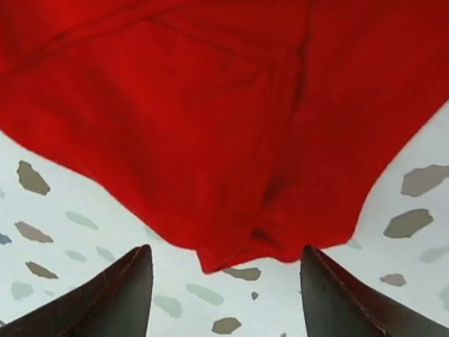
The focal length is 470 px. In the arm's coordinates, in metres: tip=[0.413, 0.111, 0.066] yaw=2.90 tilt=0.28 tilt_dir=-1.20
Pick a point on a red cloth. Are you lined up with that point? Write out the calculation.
Red cloth: pixel (232, 65)
Going straight down, the gripper lands at: (244, 181)
Gap right in the picture ≈ -0.004 m
Gap up in the picture ≈ 0.047 m
Picture right, in the arm's axes = (cos(yaw), sin(yaw)) = (cos(2.90), sin(2.90)) = (-0.971, 0.239)
Picture up, in the arm's axes = (-sin(yaw), cos(yaw)) = (-0.239, -0.971)
Move = gap right · picture right + gap up · picture up = -0.004 · (-0.971, 0.239) + 0.047 · (-0.239, -0.971) = (-0.007, -0.047) m
Goal = tip + move = (0.413, 0.111) + (-0.007, -0.047) = (0.406, 0.064) m
Length of the move = √((-0.007)² + (-0.047)²) = 0.048 m
Lined up (within 0.02 m)? 0.048 ≥ 0.02, so no
